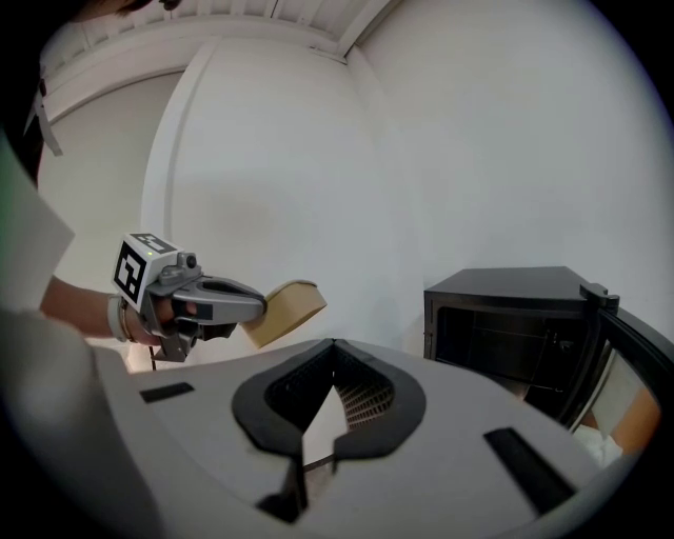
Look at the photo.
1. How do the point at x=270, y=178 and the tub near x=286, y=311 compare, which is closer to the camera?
The tub near x=286, y=311
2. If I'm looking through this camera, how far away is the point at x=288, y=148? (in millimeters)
About 543 mm
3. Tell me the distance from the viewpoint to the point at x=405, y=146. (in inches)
About 25.5 in
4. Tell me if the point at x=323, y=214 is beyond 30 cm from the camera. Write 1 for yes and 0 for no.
1
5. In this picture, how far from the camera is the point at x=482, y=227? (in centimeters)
About 46.1 cm
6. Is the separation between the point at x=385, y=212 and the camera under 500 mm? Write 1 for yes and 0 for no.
0
